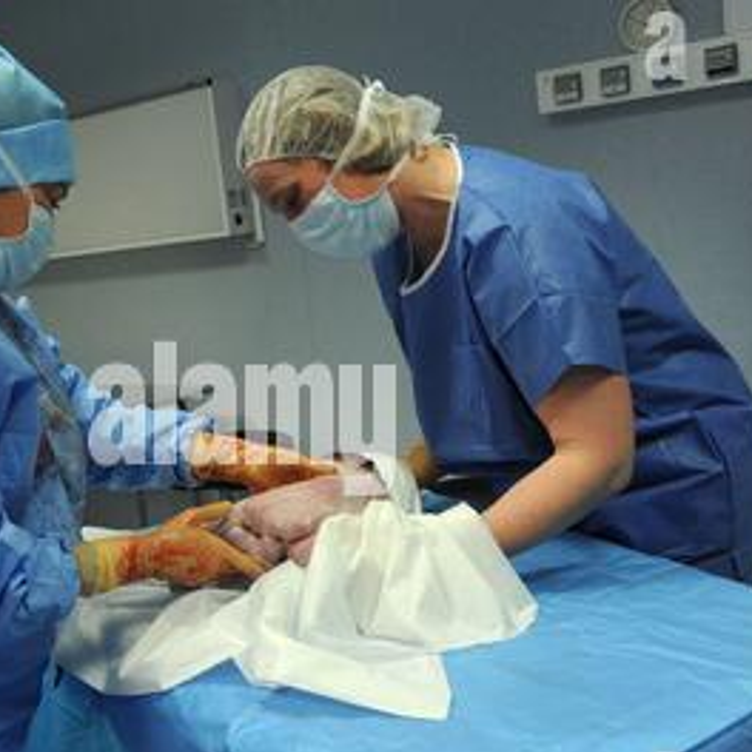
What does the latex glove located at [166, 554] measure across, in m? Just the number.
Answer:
0.08
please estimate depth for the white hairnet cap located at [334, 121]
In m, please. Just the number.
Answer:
1.96
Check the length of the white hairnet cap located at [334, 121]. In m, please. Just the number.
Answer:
0.26
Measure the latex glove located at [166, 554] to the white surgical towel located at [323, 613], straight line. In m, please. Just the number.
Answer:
0.31
